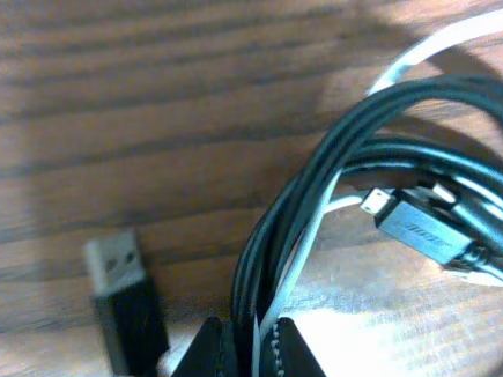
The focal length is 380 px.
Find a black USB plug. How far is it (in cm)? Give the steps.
Location: (125, 295)
Opposite edges: (101, 327), (160, 311)
Size in pixels = √((160 − 101)² + (327 − 311)²) = 61 px
Real size ≈ 1.5 cm
Depth = focal length × real size / size in pixels = 380 × 1.5 / 61 = 9.3 cm
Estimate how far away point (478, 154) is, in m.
0.106
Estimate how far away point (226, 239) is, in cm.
9.9
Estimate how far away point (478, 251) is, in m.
0.105
